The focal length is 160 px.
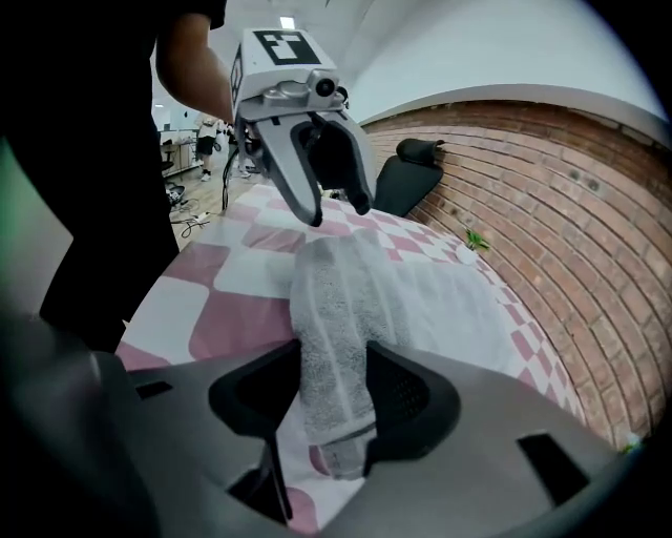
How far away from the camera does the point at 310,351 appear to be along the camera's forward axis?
3.72 inches

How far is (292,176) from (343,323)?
0.359 ft

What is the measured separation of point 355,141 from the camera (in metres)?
0.127

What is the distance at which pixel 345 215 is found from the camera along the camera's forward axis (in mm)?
364

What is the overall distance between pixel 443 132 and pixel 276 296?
1187 mm

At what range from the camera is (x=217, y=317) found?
10.7 centimetres

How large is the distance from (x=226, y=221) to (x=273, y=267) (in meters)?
0.134

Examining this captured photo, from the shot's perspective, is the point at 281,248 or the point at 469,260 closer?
the point at 281,248

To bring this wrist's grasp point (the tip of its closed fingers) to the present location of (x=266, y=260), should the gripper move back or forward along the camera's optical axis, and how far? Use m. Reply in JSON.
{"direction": "forward", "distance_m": 0.069}

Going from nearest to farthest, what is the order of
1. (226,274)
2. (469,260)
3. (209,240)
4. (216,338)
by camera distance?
(216,338) < (226,274) < (209,240) < (469,260)

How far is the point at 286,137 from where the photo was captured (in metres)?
0.100

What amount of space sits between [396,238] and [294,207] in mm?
293

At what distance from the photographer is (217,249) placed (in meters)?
0.164

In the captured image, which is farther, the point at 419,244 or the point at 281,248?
the point at 419,244

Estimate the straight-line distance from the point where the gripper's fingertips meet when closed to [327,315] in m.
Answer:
0.019

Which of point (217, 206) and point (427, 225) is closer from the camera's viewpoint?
point (427, 225)

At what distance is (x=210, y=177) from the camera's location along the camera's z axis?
2.530 metres

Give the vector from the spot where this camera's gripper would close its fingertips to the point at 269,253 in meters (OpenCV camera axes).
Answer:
(-0.077, -0.069, 0.079)

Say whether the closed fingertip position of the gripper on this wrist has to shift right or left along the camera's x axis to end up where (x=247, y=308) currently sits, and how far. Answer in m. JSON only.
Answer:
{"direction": "left", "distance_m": 0.070}

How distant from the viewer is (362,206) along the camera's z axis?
13.8 cm

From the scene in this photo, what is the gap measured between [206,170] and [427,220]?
397.5 centimetres

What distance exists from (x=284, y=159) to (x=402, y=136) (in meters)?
1.530

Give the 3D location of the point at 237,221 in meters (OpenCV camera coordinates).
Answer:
(-0.159, -0.072, 0.223)

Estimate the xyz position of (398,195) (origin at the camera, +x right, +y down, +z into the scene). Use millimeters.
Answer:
(345, -401, 826)

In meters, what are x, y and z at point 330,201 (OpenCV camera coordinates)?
(-0.021, -0.184, 0.427)

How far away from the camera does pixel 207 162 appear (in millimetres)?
2326

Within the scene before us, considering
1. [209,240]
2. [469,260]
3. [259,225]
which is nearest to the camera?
[209,240]
